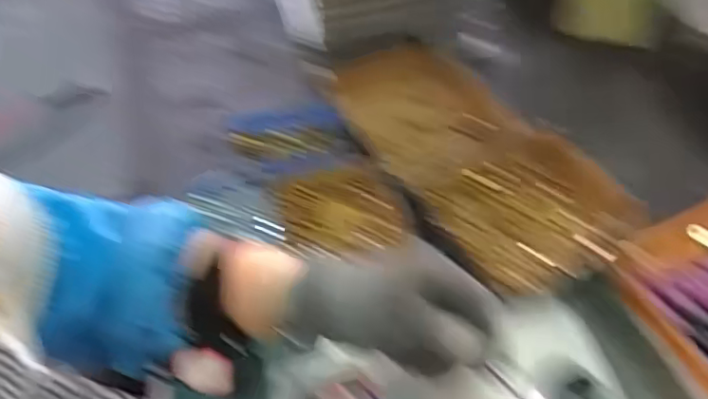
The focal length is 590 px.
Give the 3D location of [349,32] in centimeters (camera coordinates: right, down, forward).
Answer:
(-0.6, -21.7, 77.3)

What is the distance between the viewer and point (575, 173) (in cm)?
68.0

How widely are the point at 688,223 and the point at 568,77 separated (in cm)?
31.1

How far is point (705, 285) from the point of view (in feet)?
1.971

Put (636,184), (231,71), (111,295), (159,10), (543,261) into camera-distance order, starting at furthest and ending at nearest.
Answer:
(159,10)
(231,71)
(636,184)
(543,261)
(111,295)

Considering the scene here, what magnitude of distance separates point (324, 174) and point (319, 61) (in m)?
0.193

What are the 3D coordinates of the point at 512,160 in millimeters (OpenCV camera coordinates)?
(190, -47, 715)

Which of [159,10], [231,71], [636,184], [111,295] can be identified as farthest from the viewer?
[159,10]

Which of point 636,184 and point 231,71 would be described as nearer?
point 636,184

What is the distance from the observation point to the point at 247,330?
409mm

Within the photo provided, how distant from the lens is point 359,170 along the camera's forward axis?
68.7 cm

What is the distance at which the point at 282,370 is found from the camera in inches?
18.09

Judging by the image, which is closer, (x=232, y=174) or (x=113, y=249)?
(x=113, y=249)

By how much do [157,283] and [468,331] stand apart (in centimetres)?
20.7

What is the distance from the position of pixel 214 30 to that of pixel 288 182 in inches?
14.19

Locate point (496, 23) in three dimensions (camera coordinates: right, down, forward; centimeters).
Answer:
(20.0, -24.7, 83.3)

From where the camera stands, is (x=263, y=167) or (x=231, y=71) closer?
(x=263, y=167)

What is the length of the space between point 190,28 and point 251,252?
25.29 inches

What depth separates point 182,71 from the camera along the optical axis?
872mm

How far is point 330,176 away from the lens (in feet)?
2.307

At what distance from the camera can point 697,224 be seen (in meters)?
0.641

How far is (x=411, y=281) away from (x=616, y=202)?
0.371 meters

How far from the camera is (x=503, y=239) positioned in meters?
0.660
